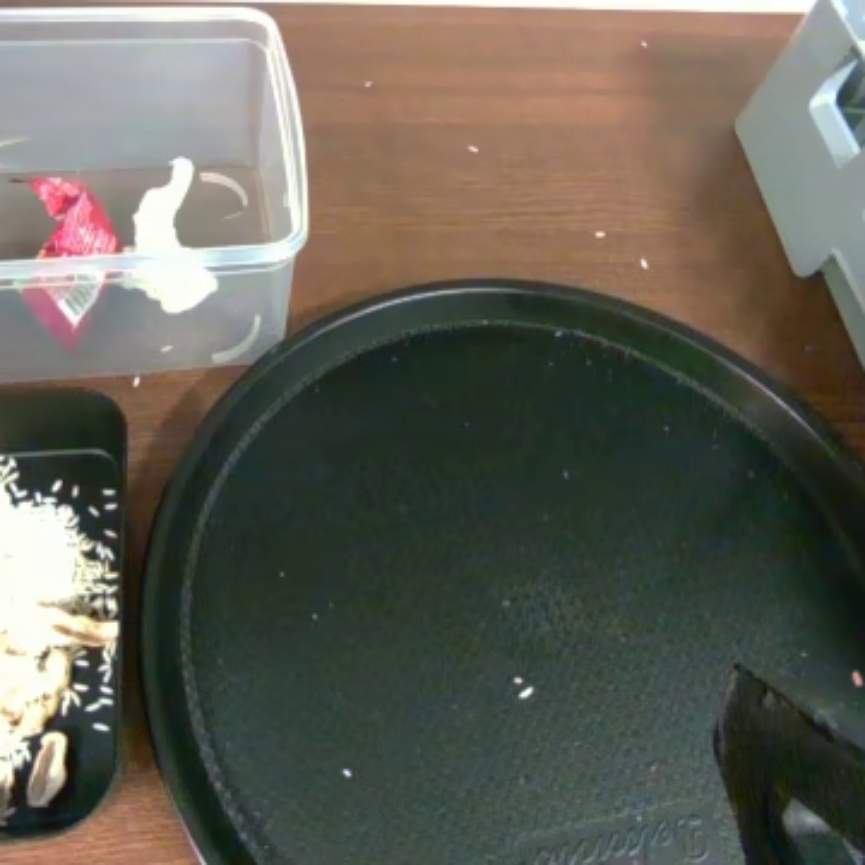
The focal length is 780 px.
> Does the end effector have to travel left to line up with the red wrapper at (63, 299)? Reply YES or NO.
YES
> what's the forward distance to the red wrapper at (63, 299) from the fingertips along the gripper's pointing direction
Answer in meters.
The red wrapper at (63, 299): 0.261 m.
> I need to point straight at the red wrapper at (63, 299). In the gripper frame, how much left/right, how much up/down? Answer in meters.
It's 0.123 m left and 0.025 m down.
